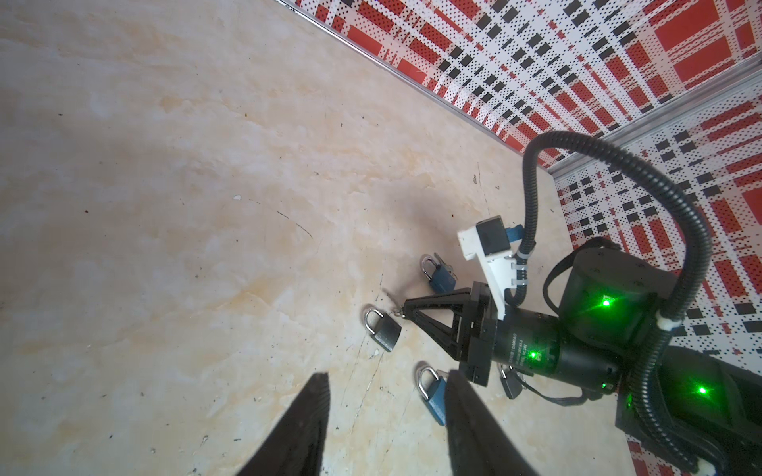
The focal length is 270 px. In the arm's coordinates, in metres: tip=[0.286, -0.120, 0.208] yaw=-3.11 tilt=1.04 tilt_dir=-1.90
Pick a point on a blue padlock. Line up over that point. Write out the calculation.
Blue padlock: pixel (432, 394)
Where the gripper would land: (269, 385)
Offset right in the picture ≈ 0.187 m
Offset up in the picture ≈ -0.009 m
Picture right, in the arm's axes = (cos(yaw), sin(yaw)) = (cos(-3.11), sin(-3.11)) = (-1.000, -0.032)
Picture up, in the arm's axes = (-sin(yaw), cos(yaw)) = (0.032, -1.000)
Move = offset right * picture right + offset up * picture up = 0.187 * (-1.000, -0.032) + (-0.009) * (0.032, -1.000) = (-0.187, 0.003) m
New position = tip + move = (0.286, -0.120) + (-0.187, 0.003) = (0.099, -0.117) m
Distance to move = sqrt((-0.187)^2 + 0.003^2) = 0.187 m
Lined up before the move (within 0.02 m)? 0.187 >= 0.02, so no
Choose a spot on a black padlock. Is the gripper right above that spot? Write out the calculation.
Black padlock: pixel (385, 336)
Where the gripper would land: (269, 385)
Offset right in the picture ≈ 0.119 m
Offset up in the picture ≈ 0.047 m
Picture right, in the arm's axes = (cos(yaw), sin(yaw)) = (cos(-3.11), sin(-3.11)) = (-1.000, -0.032)
Picture up, in the arm's axes = (-sin(yaw), cos(yaw)) = (0.032, -1.000)
Move = offset right * picture right + offset up * picture up = 0.119 * (-1.000, -0.032) + 0.047 * (0.032, -1.000) = (-0.117, -0.051) m
New position = tip + move = (0.286, -0.120) + (-0.117, -0.051) = (0.169, -0.171) m
Distance to move = sqrt((-0.117)^2 + (-0.051)^2) = 0.128 m
Lined up (within 0.02 m)? 0.128 >= 0.02, so no
